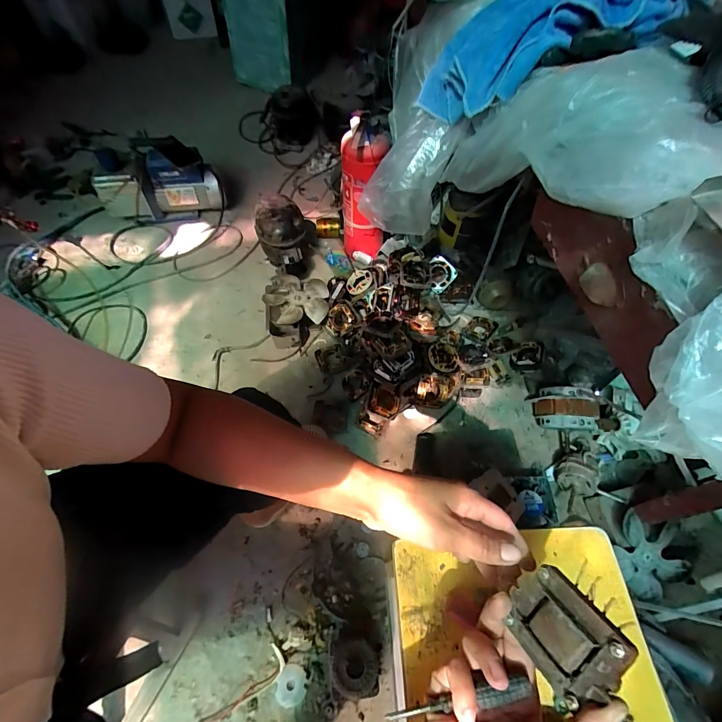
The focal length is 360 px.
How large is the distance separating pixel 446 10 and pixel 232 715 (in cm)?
120.3

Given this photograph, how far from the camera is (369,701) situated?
65.5 centimetres

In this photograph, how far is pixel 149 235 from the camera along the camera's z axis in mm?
1221

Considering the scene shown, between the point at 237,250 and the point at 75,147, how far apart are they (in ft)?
2.483

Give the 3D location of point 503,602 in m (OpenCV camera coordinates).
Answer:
(0.107, 0.180, 0.272)

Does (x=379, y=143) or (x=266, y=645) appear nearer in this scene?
(x=266, y=645)

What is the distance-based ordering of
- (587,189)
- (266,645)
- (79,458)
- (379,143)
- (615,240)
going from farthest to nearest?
(379,143)
(266,645)
(615,240)
(587,189)
(79,458)

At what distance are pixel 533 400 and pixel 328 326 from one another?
1.885 feet

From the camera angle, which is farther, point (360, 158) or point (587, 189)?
point (360, 158)

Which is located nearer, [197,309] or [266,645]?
[266,645]

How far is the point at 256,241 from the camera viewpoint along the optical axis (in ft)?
3.962

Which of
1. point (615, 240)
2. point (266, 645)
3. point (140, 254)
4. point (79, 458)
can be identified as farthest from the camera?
point (140, 254)

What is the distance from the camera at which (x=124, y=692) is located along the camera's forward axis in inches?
24.96

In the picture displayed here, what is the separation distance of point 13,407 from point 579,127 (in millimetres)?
499

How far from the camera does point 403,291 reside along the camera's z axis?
0.942m

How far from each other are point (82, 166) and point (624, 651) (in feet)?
5.857

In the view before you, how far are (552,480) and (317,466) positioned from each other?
746mm

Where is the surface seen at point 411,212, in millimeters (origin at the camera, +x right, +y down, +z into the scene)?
(91, -265, 652)

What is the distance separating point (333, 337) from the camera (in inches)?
40.31

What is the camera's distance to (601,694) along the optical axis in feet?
0.732

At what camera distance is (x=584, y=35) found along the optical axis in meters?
0.370

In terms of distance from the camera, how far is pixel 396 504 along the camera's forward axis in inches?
11.19

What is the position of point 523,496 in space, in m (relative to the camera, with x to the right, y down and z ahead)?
(0.351, 0.294, 0.789)
